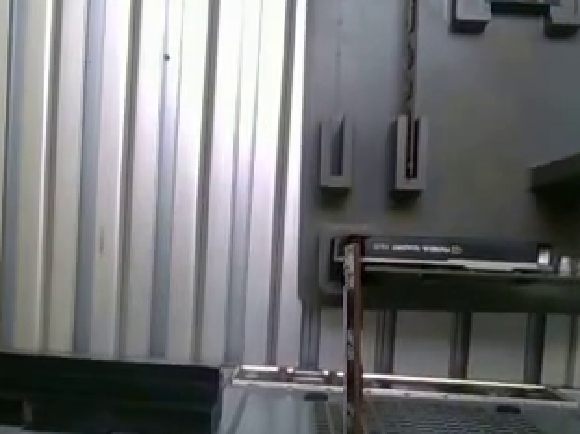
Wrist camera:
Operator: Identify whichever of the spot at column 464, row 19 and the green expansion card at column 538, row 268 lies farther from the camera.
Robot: The spot at column 464, row 19
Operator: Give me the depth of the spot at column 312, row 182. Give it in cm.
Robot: ~37.5 cm
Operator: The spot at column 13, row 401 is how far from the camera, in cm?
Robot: ~22.5 cm
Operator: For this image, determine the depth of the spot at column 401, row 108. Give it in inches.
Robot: ~14.7 in
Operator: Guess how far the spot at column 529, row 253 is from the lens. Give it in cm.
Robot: ~30.0 cm
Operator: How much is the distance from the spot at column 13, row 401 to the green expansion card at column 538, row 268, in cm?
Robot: ~20.5 cm
